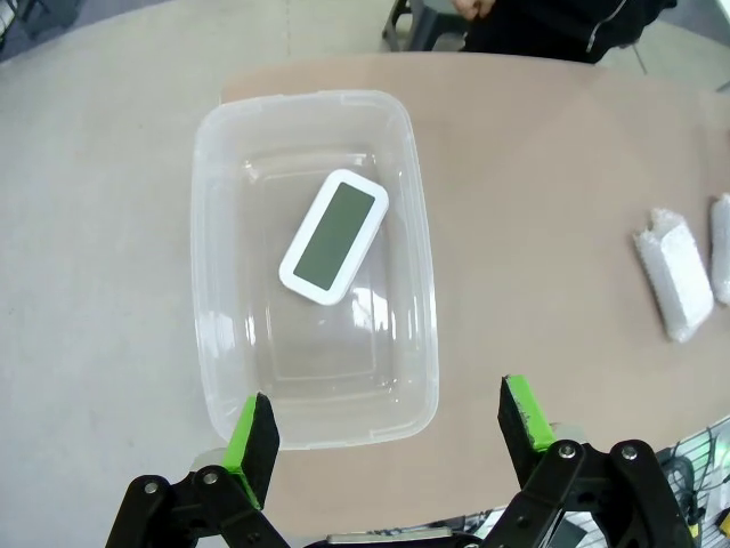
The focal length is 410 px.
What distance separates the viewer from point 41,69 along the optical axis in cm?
132.8

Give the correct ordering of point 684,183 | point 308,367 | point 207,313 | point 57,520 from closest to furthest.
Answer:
point 207,313 → point 308,367 → point 684,183 → point 57,520

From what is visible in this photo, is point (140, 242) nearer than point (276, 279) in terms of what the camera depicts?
No

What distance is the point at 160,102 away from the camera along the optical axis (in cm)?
134.9

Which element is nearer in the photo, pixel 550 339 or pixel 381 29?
pixel 550 339

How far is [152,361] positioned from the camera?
4.208 ft

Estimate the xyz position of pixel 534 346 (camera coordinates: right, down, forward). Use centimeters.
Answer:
(20.8, 8.2, 47.0)

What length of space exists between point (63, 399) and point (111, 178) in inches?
34.07

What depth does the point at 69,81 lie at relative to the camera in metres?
1.331

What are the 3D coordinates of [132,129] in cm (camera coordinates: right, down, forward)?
(-88.0, -56.9, 133.3)

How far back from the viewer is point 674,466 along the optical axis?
60.7 cm

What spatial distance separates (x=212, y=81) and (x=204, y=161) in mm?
1250

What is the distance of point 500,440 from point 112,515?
5.149ft

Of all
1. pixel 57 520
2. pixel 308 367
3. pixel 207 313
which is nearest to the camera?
pixel 207 313

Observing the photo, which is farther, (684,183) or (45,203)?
(45,203)

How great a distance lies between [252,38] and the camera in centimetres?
139.7

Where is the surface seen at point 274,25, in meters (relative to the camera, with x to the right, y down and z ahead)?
(-0.357, -1.010, 1.408)

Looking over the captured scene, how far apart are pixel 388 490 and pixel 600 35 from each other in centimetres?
77.7

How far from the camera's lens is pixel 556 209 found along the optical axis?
19.09 inches

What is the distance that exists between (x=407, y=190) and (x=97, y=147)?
4.890 ft

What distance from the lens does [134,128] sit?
1334mm

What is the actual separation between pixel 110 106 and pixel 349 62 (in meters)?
1.373

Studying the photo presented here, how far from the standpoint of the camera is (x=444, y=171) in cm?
48.0
